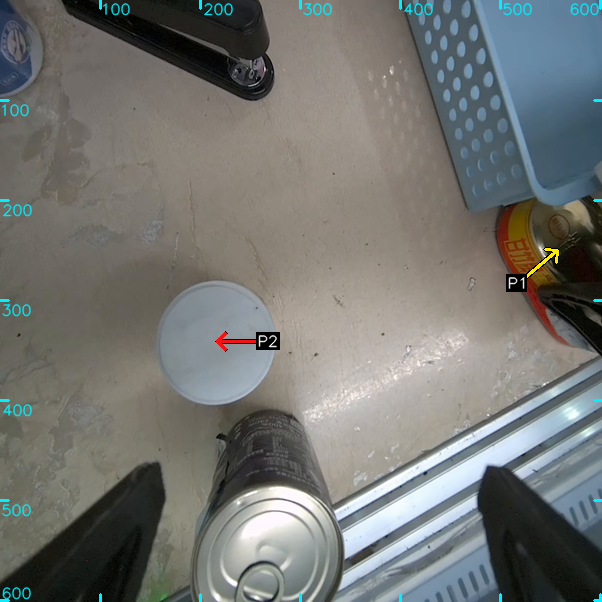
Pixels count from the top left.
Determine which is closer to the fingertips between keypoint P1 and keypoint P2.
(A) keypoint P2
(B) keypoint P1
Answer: A
